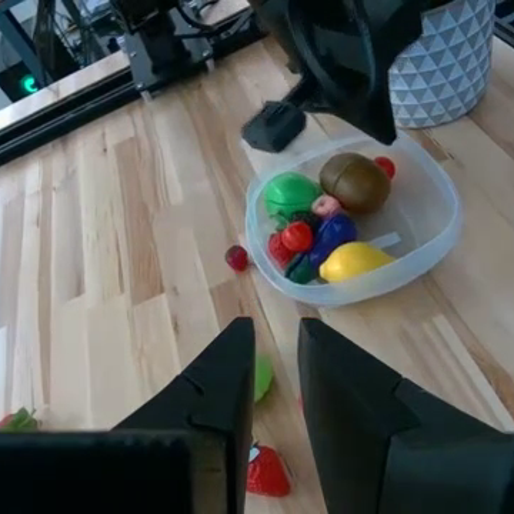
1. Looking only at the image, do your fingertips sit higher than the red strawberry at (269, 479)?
Yes
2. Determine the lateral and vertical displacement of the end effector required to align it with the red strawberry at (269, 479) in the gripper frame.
0.8 centimetres right, 18.8 centimetres down
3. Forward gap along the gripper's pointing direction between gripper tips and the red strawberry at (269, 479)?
14.5 centimetres
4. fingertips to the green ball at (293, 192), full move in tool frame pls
3.5 centimetres right, 2.9 centimetres down, 31.9 centimetres forward
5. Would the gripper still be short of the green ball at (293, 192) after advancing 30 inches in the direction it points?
No
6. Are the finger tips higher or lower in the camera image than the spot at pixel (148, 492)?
Higher
